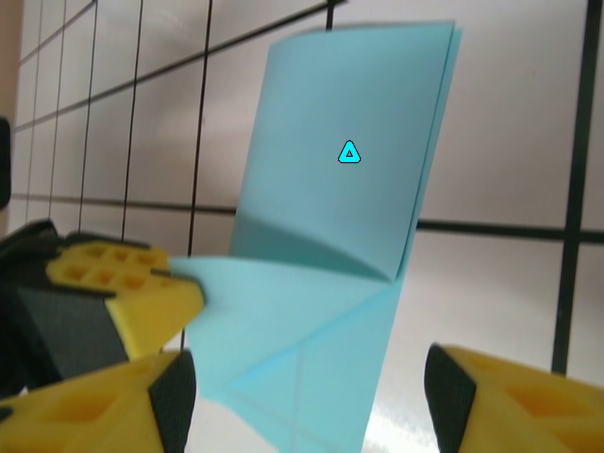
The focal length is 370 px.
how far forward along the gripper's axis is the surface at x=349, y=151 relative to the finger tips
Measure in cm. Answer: 9.3cm
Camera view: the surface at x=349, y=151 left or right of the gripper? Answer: right
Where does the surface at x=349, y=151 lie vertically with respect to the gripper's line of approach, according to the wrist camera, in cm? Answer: 3.1cm up
